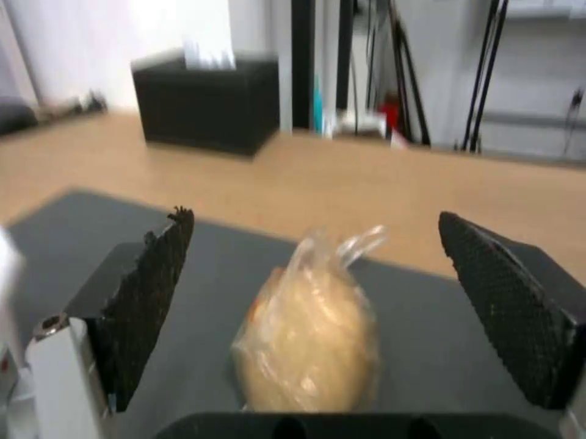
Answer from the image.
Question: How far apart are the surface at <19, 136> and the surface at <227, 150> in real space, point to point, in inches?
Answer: 16.1 in

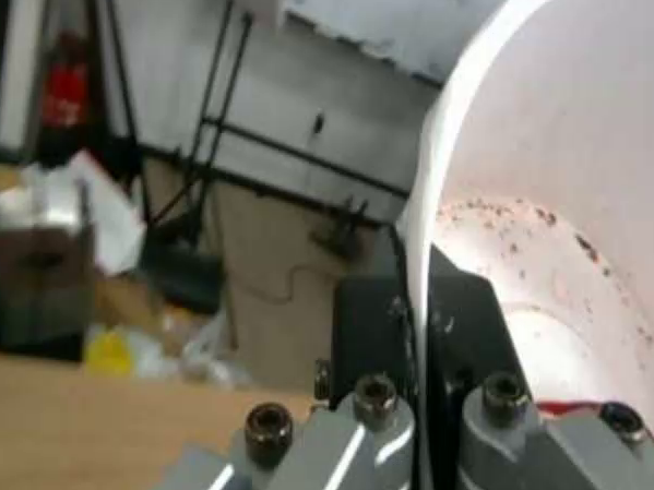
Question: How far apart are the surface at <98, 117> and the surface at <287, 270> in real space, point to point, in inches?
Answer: 40.3 in

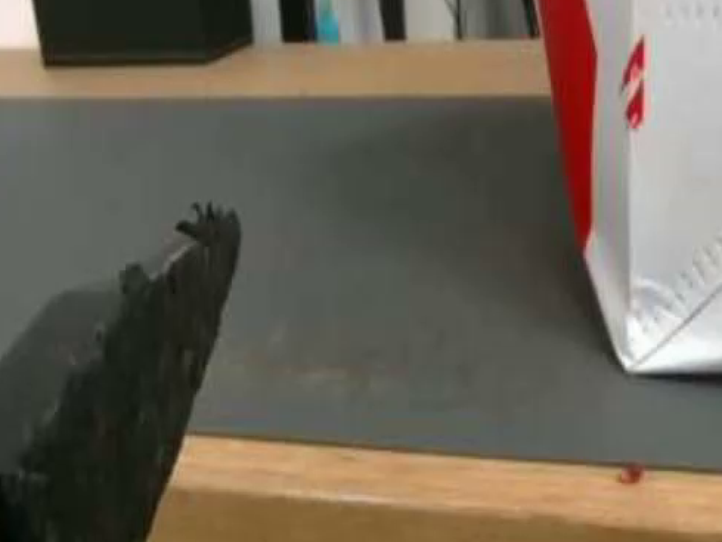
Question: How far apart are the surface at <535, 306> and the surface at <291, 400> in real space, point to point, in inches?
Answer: 4.3 in

